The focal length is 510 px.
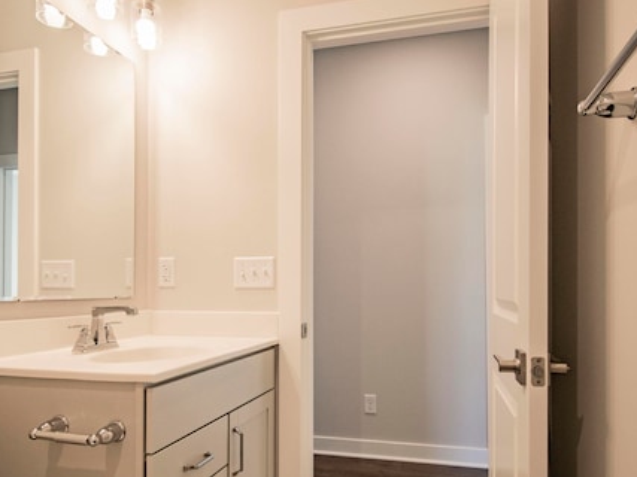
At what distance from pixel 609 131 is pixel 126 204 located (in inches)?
61.1

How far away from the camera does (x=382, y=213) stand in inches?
130

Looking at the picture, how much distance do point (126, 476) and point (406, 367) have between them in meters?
2.35

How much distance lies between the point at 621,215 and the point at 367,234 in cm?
234

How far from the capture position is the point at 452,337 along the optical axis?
3146 mm

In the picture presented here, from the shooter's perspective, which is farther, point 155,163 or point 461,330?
point 461,330

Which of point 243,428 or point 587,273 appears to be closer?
point 587,273

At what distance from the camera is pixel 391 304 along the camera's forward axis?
324 cm

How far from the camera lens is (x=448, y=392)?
10.3ft

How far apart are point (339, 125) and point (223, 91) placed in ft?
4.78

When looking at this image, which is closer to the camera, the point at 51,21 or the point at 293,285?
the point at 51,21

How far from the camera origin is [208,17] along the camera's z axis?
2064mm

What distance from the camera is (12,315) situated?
53.1 inches

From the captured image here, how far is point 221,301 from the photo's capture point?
6.45 feet

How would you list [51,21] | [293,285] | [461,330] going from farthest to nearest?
[461,330], [293,285], [51,21]

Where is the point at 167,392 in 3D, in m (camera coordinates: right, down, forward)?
(-0.35, 0.36, 1.13)

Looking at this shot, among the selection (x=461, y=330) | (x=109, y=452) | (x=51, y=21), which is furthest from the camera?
(x=461, y=330)

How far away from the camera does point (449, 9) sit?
6.16ft

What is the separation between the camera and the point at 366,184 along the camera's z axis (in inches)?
131

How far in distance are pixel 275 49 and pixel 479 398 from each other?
230 cm

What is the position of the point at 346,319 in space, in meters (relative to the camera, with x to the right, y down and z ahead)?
(0.17, 0.52, 3.28)

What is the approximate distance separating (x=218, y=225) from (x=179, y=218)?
0.57 feet

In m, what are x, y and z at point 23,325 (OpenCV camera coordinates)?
(-0.83, 0.25, 1.35)
